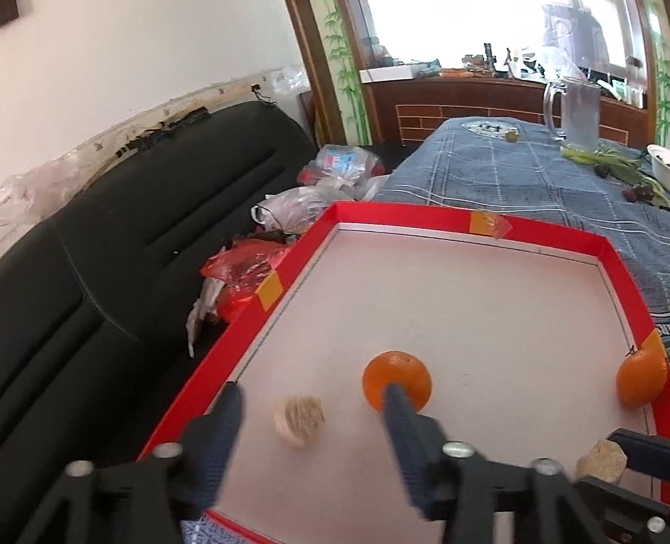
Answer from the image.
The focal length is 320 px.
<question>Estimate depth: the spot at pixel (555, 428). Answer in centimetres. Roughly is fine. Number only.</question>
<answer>11</answer>
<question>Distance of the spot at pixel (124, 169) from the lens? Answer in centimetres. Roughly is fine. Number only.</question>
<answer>71</answer>
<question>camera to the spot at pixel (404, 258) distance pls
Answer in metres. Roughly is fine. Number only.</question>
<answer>0.24</answer>
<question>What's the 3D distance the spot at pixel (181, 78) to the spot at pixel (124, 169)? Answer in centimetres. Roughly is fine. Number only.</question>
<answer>50</answer>
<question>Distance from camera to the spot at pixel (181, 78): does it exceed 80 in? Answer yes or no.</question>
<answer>No</answer>
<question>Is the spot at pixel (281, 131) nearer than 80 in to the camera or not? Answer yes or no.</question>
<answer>Yes</answer>
